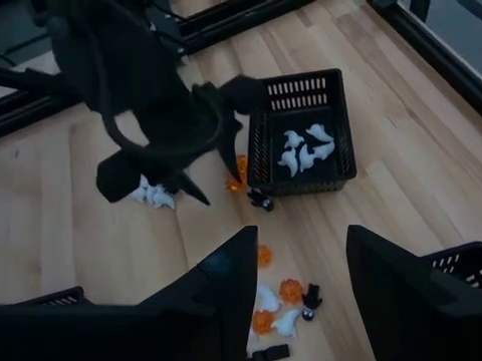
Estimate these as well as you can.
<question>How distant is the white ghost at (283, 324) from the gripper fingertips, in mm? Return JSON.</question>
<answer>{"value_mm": 235}</answer>
